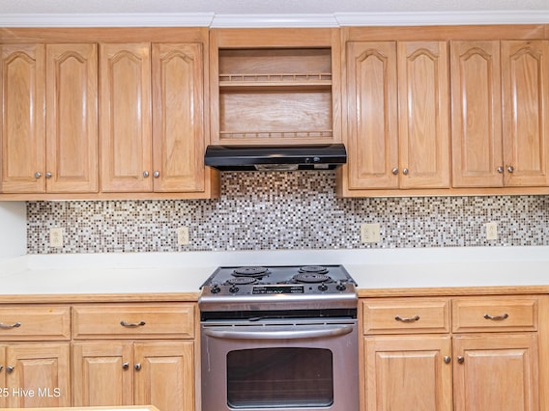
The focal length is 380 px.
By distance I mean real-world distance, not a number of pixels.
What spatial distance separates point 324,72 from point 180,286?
1.47m

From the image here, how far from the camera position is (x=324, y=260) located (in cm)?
236

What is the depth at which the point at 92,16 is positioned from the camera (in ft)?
6.89

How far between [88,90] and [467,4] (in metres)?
2.07

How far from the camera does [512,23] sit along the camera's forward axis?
82.3 inches

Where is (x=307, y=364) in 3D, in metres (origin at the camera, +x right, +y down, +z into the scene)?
(0.15, 0.72, 1.75)

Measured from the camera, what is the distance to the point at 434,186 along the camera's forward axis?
2.08 m

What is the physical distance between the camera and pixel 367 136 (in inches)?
82.4

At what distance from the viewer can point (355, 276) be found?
203cm

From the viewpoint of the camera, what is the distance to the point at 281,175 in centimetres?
239

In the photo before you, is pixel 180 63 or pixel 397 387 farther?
pixel 180 63

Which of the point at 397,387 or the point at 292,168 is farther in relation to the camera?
the point at 292,168

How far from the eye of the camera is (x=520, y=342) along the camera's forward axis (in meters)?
1.75

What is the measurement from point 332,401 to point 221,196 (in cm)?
130

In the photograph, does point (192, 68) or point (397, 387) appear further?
point (192, 68)

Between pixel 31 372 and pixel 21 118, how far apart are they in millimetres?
1301

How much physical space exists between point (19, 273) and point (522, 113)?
297 centimetres

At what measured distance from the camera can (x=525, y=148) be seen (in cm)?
207

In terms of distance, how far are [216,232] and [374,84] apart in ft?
4.15

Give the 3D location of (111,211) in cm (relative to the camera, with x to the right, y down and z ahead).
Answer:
(-100, 4, 239)

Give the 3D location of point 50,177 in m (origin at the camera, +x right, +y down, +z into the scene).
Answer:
(-1.20, -0.15, 2.09)
